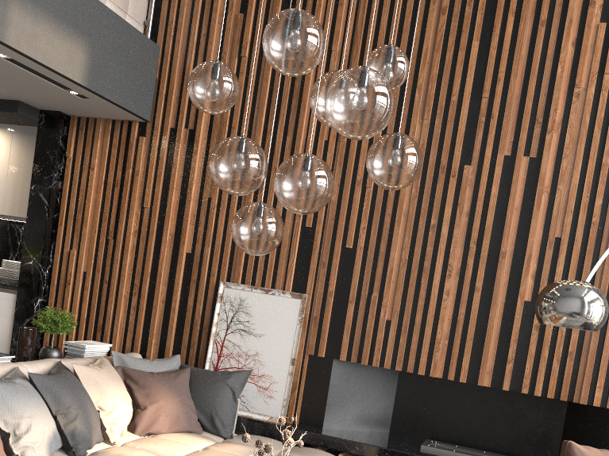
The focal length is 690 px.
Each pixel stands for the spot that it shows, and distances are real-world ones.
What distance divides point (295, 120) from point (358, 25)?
812 mm

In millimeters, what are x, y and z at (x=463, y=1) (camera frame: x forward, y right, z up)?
(5208, 1118, 1575)

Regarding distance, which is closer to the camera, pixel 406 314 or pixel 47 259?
pixel 406 314

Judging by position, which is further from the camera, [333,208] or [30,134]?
[30,134]

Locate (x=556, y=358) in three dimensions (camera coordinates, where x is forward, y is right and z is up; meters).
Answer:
(4.65, 1.72, -0.89)

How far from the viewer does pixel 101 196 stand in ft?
19.4

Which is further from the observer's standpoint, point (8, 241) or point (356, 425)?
point (8, 241)

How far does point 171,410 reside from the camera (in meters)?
4.56

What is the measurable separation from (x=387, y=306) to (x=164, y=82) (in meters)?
2.57

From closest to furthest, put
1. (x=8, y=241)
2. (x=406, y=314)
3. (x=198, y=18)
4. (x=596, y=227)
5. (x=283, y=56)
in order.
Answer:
(x=283, y=56) < (x=596, y=227) < (x=406, y=314) < (x=198, y=18) < (x=8, y=241)

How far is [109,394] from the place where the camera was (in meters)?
4.21

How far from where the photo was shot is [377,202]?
5.18 meters

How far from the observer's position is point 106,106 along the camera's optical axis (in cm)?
553

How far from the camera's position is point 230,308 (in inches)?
212

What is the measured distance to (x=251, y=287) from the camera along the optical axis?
536cm

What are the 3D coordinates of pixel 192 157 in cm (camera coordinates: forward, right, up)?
(566, -89, 55)

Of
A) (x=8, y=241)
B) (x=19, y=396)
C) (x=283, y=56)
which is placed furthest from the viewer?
(x=8, y=241)

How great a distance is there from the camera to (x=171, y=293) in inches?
221

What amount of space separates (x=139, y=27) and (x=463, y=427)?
4039 mm

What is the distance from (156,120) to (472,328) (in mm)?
3004

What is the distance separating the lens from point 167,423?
4.52m

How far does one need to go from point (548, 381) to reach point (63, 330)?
336cm

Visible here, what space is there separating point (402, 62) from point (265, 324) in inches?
117
